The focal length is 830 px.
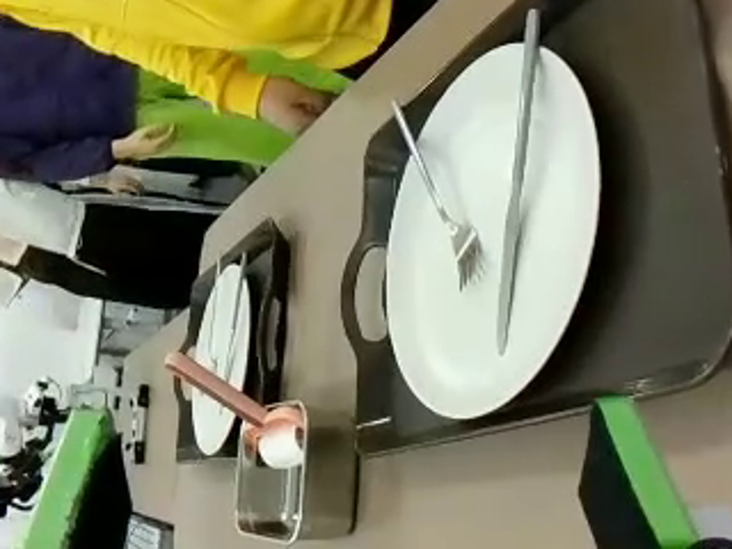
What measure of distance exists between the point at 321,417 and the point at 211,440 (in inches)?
14.94

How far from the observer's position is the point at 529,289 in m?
0.525

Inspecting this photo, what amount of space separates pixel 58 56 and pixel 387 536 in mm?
1696

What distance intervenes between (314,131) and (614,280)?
56.8 cm

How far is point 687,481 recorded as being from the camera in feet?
1.269

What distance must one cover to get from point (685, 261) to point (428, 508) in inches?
11.24

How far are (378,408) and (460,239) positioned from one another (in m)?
0.173

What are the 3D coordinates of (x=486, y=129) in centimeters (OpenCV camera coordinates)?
(8.8, -10.6, 60.1)

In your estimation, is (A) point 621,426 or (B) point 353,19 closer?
(A) point 621,426

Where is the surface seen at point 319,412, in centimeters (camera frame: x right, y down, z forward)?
(-4.3, 12.7, 75.2)

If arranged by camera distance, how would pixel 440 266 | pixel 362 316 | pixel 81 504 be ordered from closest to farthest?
1. pixel 81 504
2. pixel 440 266
3. pixel 362 316

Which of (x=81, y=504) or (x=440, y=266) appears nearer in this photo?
(x=81, y=504)

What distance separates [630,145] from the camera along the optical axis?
46.6 centimetres

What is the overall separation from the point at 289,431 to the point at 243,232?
18.92 inches

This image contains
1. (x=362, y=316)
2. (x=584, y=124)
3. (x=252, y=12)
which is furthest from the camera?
(x=252, y=12)

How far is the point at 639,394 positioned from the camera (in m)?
0.412

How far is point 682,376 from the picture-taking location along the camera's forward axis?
0.384 m

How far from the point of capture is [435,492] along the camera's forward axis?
594 millimetres

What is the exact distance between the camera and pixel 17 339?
4602 mm

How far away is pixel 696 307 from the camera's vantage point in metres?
0.397

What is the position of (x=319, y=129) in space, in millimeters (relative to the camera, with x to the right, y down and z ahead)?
(-55, -168, 954)

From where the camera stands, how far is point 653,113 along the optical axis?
45.0 cm

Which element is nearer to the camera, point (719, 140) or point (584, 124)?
point (719, 140)
